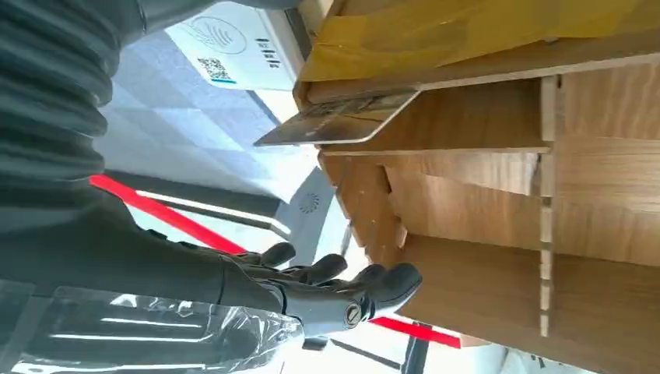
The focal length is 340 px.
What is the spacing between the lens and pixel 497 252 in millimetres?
240

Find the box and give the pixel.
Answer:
(475,195)

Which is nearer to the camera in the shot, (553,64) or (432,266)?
(553,64)

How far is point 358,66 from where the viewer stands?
154mm

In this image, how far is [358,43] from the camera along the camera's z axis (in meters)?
0.159

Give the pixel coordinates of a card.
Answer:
(335, 122)

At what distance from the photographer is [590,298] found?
0.200 meters

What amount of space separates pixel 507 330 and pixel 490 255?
0.052 m

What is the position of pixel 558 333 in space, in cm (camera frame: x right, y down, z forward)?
(13.5, 8.5, 19.7)

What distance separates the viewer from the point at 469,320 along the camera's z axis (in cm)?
22.1

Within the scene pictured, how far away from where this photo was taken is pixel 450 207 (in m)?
0.236

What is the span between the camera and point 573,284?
0.681 feet

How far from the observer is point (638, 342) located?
18.0 cm

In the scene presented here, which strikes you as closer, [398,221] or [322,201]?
[398,221]

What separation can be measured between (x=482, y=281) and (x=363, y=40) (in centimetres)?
17.8

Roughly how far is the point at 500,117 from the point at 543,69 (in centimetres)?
3.4

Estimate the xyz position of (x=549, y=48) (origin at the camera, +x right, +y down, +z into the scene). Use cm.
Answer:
(7.2, -4.7, 11.0)

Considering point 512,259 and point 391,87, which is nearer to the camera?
point 391,87

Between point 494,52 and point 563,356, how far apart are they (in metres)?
0.177
